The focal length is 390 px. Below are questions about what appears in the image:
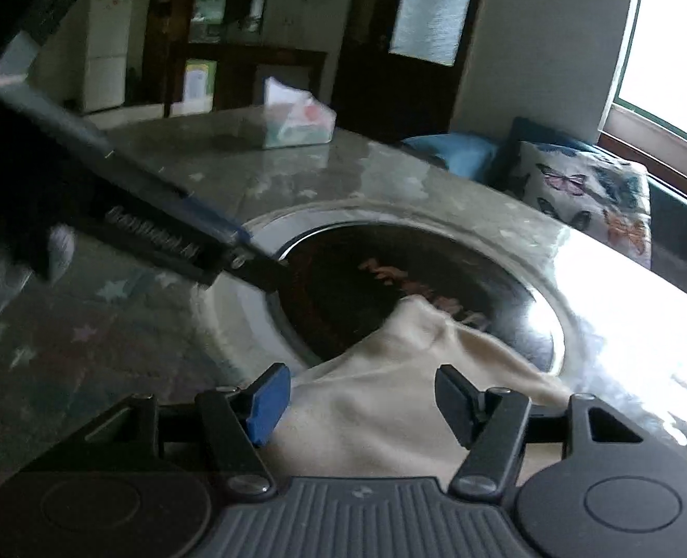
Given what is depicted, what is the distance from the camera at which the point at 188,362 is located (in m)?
0.201

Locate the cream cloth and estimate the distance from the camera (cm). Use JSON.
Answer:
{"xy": [392, 402], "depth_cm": 17.6}

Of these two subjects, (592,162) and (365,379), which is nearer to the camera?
(365,379)

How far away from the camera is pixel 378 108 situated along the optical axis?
2379 mm

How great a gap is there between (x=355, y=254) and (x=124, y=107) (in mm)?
4480

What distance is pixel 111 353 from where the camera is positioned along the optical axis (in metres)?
0.191

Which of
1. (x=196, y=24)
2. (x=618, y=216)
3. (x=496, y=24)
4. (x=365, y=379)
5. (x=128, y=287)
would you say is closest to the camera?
(x=365, y=379)

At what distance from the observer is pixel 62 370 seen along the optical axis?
17.1 cm

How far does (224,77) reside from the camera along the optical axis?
278.6 cm

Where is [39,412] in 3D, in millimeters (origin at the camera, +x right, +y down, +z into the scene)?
(-158, 68, 145)

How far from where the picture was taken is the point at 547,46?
1.460 m

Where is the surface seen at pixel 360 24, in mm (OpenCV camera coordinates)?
(90, -1650, 2127)

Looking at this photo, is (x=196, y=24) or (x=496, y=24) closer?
(x=496, y=24)

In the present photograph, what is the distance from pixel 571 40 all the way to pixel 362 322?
76.86 inches

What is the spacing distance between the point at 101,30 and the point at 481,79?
3577mm

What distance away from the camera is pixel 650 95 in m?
1.672

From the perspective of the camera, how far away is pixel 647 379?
0.240 m

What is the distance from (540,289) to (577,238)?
20.6 cm
